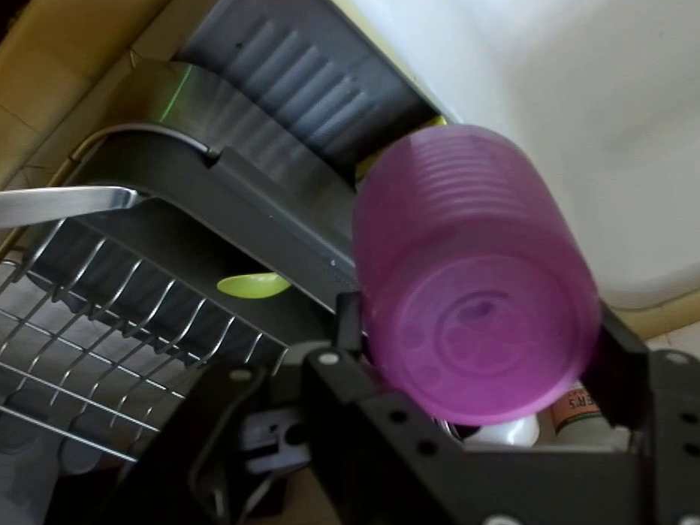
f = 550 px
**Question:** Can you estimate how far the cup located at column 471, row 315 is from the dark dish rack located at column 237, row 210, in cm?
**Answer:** 16.9 centimeters

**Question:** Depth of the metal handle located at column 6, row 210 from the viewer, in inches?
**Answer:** 9.0 inches

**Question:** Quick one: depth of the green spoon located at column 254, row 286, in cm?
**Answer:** 29.4 centimeters

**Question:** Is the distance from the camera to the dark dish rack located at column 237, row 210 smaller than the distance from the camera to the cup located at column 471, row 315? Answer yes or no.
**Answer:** no

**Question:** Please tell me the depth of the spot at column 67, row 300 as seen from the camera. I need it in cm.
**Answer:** 49.6 centimeters

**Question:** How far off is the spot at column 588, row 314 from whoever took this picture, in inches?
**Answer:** 5.5 inches

